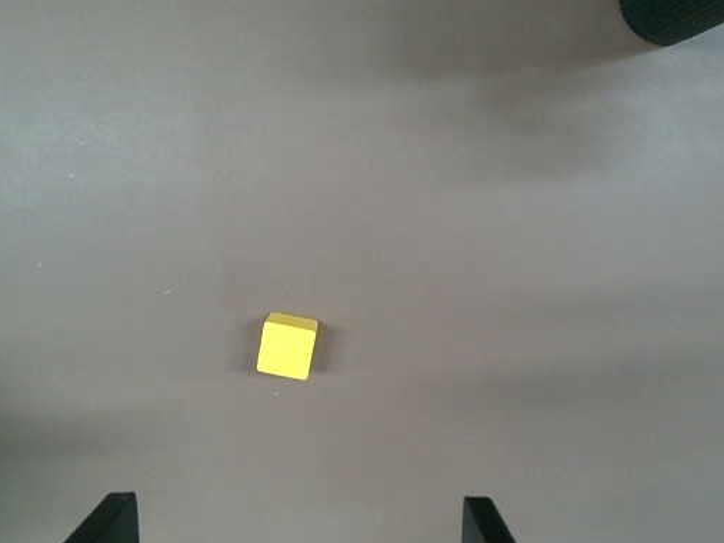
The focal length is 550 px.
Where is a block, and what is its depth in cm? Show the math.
Pixel: (286, 346)
Opposite edges: (280, 377), (293, 315)
Span in the image = sqrt((293 - 280)**2 + (377 - 315)**2) = 63 px
Real span ~ 6.2 cm
Distance from the camera = focal length * real span / span in the image = 550 * 6.2 / 63 = 54.1 cm
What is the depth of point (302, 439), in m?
0.595
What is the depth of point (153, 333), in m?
0.572
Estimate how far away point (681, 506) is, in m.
0.609
